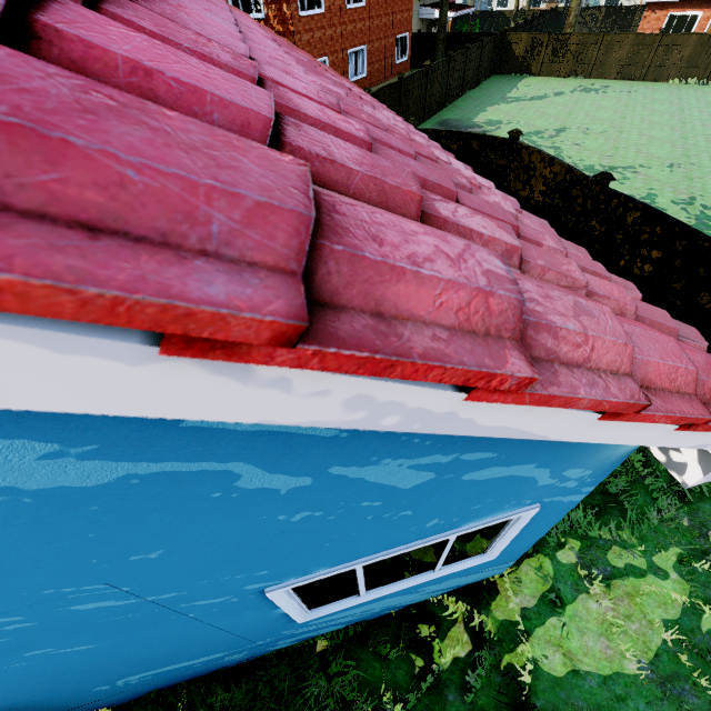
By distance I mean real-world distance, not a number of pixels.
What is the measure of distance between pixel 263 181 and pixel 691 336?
2.92 metres

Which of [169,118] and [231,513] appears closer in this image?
[169,118]

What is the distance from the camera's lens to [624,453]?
2.29 meters

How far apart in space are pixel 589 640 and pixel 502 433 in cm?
533

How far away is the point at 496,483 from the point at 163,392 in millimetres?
2007

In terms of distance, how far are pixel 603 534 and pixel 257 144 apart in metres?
6.37

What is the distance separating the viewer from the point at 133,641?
237 cm

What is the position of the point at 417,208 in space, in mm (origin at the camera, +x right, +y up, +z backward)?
(192, 457, -1104)

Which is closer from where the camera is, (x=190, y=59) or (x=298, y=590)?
(x=190, y=59)

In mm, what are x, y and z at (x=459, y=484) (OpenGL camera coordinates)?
(551, -687, -1887)

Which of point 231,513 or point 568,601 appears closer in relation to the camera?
point 231,513

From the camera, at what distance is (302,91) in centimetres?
177

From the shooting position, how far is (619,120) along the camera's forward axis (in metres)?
18.1

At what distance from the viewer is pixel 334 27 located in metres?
17.8

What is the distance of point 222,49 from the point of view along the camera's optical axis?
48.9 inches

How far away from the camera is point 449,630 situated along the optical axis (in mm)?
4422

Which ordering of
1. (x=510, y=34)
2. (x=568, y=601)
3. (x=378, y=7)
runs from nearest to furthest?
1. (x=568, y=601)
2. (x=378, y=7)
3. (x=510, y=34)

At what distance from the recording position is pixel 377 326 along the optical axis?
0.56 meters

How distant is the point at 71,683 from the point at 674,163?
21131 millimetres

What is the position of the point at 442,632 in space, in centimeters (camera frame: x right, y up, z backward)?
(108, -344, -441)

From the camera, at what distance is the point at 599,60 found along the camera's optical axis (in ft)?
78.9

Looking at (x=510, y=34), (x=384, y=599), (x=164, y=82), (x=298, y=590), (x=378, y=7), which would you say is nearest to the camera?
(x=164, y=82)

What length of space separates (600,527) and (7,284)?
6.63 m
